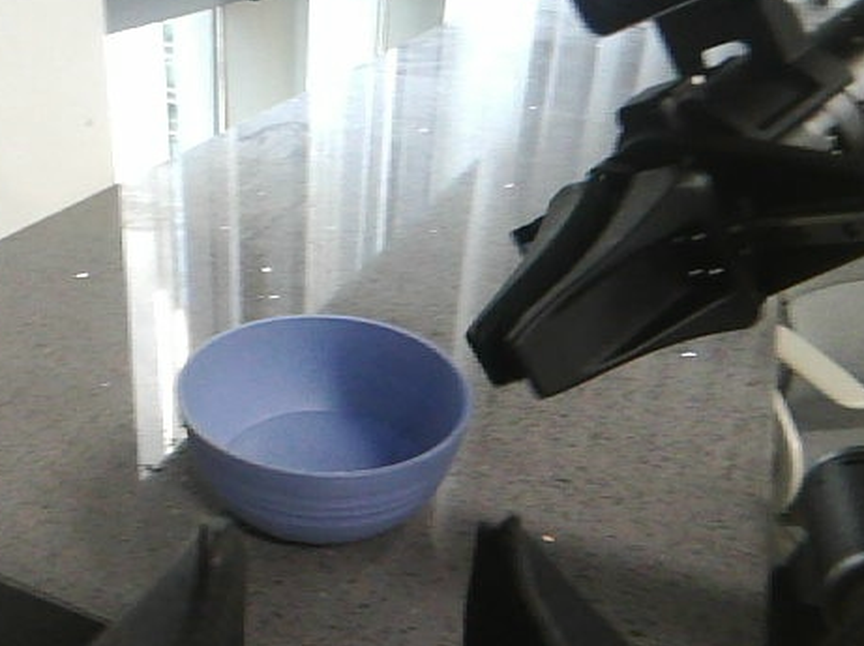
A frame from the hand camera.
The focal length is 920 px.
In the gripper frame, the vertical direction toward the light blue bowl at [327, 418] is down.
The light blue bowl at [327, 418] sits 16.6 in from the gripper's fingertips.
